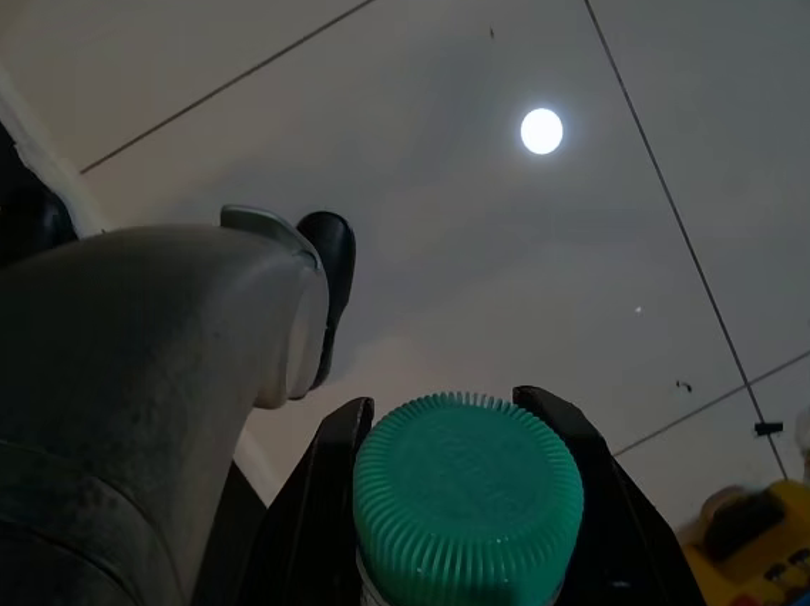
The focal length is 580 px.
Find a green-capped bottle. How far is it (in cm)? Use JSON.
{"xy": [466, 511], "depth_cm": 6.4}
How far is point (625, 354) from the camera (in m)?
0.652
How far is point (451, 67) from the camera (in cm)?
58.4
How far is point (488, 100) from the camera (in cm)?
59.2
